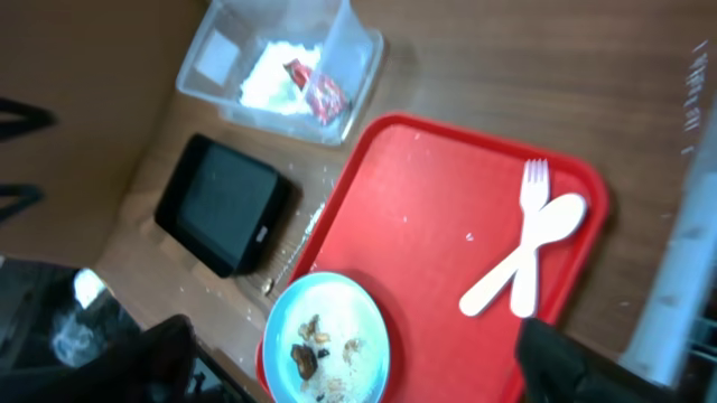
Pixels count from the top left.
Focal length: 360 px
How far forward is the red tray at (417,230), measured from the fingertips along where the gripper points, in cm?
Close to 31.3 centimeters.
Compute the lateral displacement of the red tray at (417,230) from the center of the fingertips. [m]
Approximately 0.073 meters to the right.
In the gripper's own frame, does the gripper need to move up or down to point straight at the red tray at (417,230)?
Shift down.
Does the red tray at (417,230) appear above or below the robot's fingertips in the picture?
The red tray at (417,230) appears above the robot's fingertips in the picture.
